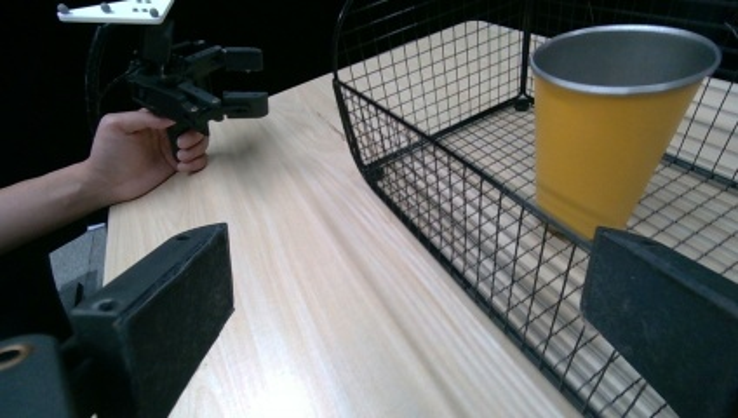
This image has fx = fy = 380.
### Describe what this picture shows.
A yellow cup sits in a black wire basket on a light wooden table, while a person's hand holds a black gripper device at the left and two dark gripper jaws show in the foreground.

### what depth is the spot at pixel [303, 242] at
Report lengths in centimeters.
31.2cm

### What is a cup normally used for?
Holding drinks

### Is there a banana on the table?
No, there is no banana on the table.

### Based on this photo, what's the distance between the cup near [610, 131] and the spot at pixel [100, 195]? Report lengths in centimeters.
45.0cm

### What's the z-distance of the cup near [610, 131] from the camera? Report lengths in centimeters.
18.7cm

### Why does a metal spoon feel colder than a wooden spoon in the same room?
Metal carries heat away from your hand faster than wood does.

